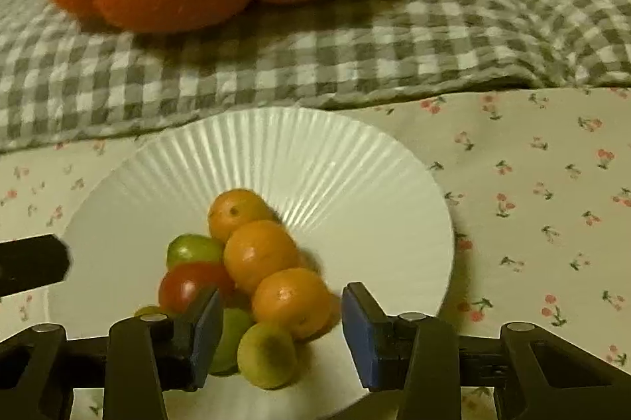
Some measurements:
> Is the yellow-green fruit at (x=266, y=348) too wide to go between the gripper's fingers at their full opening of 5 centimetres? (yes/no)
No
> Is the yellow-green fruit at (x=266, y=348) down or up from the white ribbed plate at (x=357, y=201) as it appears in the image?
Down
